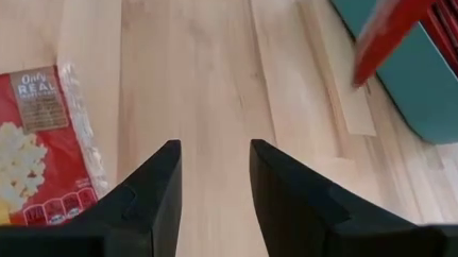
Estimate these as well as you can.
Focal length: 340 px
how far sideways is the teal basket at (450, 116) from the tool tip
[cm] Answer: right: 25 centimetres
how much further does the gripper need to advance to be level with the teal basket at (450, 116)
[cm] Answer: 21 centimetres
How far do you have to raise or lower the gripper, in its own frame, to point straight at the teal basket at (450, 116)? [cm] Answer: down: 8 centimetres
